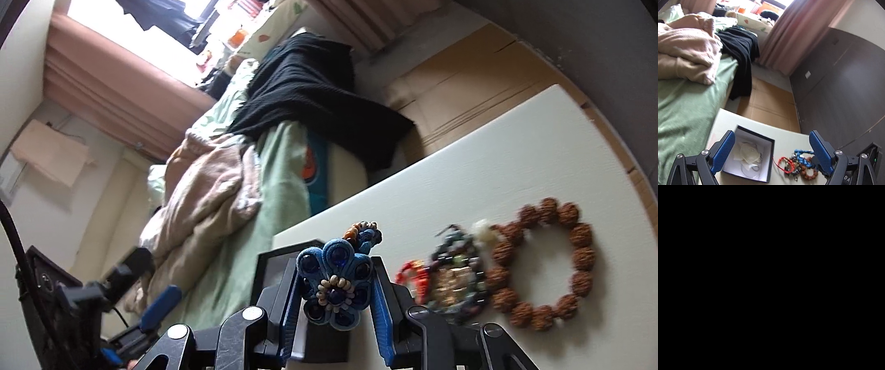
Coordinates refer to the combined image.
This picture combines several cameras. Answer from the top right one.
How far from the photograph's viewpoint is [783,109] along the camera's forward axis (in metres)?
1.144

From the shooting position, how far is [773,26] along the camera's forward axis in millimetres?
1158

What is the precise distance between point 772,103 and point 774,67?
0.736 metres

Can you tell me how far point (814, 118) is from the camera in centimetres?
91.8

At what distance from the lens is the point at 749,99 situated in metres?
1.002

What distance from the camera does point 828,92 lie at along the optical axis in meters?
0.887

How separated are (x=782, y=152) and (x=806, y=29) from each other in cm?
151.2

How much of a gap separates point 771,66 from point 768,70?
9.1 centimetres

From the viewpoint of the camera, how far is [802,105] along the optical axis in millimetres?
1184

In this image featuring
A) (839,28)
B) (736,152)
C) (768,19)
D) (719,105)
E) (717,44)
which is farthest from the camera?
(768,19)

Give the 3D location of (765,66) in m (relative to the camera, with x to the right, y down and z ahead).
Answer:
(-0.103, -0.426, 1.665)

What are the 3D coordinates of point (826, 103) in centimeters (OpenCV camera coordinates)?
(52.2, 9.4, 85.4)

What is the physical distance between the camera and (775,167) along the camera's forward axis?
23.3 cm

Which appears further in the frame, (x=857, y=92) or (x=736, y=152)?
(x=857, y=92)

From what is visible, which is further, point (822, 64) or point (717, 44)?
point (822, 64)

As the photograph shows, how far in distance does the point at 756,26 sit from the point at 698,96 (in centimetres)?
142.5

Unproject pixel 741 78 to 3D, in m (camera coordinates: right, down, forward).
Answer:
(-0.215, -0.104, 0.691)

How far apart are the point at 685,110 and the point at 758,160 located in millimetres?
255

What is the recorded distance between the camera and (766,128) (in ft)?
1.051

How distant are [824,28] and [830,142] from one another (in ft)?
4.865

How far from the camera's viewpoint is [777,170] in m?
0.228

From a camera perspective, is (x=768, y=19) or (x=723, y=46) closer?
(x=723, y=46)

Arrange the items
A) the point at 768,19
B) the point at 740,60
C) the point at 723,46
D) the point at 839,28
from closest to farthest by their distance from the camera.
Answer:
the point at 723,46
the point at 740,60
the point at 839,28
the point at 768,19
